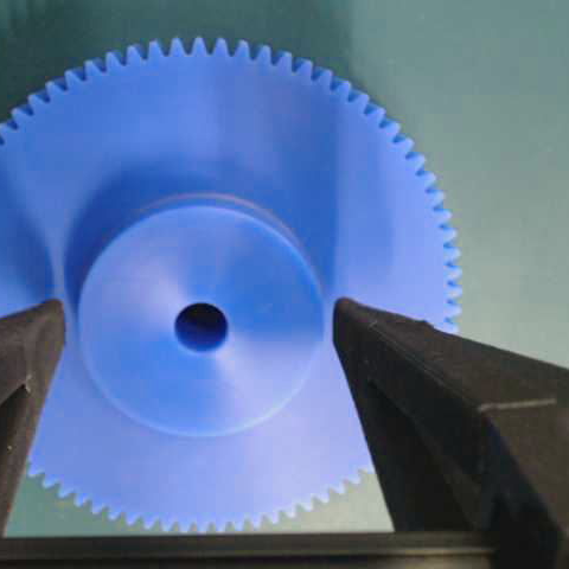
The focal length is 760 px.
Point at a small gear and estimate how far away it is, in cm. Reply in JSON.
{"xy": [200, 326], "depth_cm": 17.8}
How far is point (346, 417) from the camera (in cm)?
18.1
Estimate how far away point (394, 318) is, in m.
0.140
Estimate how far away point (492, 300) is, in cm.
19.8
